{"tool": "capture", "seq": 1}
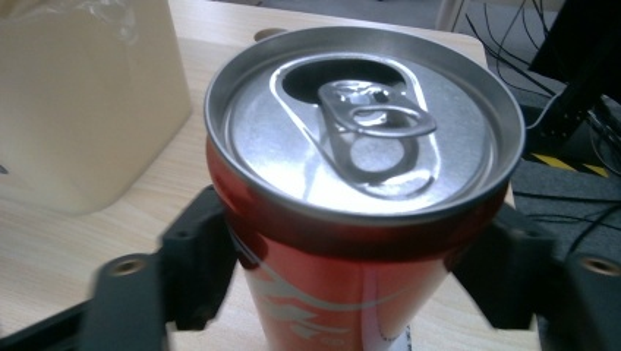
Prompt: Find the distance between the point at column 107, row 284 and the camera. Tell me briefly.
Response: Roughly 5.9 centimetres.

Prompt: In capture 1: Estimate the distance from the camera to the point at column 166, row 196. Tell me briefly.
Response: Somewhere near 22.4 centimetres.

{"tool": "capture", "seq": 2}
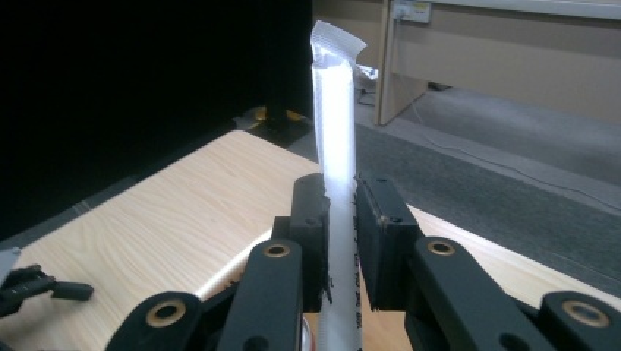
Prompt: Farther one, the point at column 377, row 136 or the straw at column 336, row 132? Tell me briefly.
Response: That's the point at column 377, row 136.

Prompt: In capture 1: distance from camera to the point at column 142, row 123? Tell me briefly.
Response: The depth is 22.4 centimetres.

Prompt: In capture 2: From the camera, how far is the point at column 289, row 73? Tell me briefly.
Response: Around 168.5 centimetres.

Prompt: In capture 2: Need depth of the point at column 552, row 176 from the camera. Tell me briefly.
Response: Roughly 151.2 centimetres from the viewpoint.

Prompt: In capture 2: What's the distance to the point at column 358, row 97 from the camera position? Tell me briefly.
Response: The point at column 358, row 97 sits about 222.5 centimetres away.

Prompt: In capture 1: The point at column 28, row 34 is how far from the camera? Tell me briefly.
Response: Looks like 14.0 centimetres.

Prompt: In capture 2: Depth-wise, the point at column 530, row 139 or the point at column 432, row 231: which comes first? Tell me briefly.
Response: The nearer one is the point at column 432, row 231.

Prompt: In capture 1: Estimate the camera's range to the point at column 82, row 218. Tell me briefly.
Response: The point at column 82, row 218 sits about 21.1 centimetres away.

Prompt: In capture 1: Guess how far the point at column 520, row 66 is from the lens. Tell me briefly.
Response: Somewhere near 164.3 centimetres.

